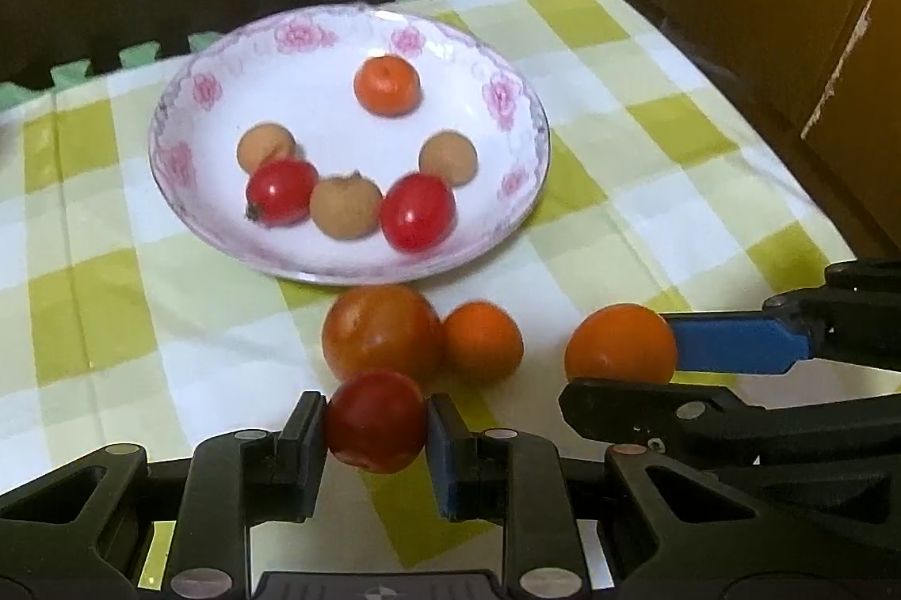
Prompt: Find which of the large tomato at pixel (374, 328) and the small red tomato at pixel (374, 424) lies farther from the camera.
Response: the large tomato

Prompt: Checking: how far is the small orange at pixel (484, 339) from my camera right now? A rough figure will do. Spell it out.
Response: two hundred twelve millimetres

Prompt: I'm wondering whether the small orange at pixel (484, 339) is less wide than 50 millimetres.
Response: yep

Prompt: Give me the depth of the white flowered plate at pixel (286, 67). A rough figure will do. Spell it out.
Response: three hundred ten millimetres

